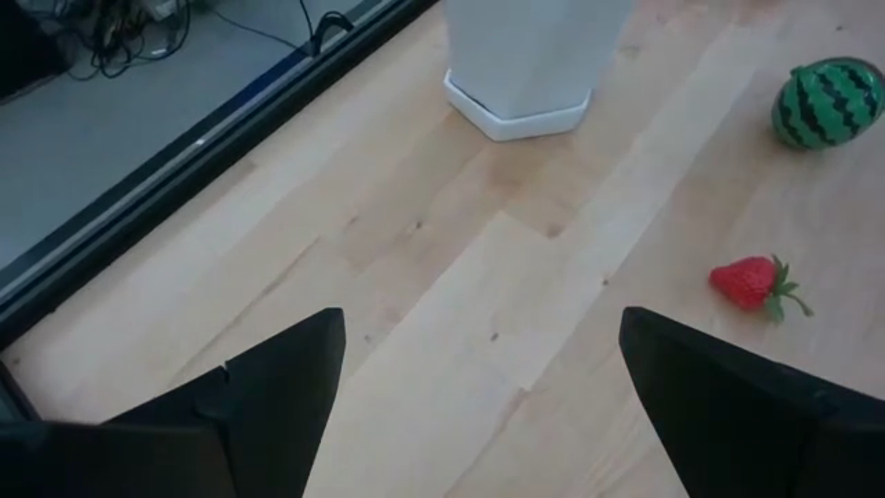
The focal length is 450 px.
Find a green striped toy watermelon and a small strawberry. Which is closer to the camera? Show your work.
Green striped toy watermelon: at (831, 98), depth ≈ 31.1 cm
Small strawberry: at (751, 282), depth ≈ 27.6 cm
Comparison: 27.6 < 31.1
Closer to the camera: small strawberry
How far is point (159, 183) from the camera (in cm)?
35.8
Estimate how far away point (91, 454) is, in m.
0.04
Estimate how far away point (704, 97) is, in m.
0.38
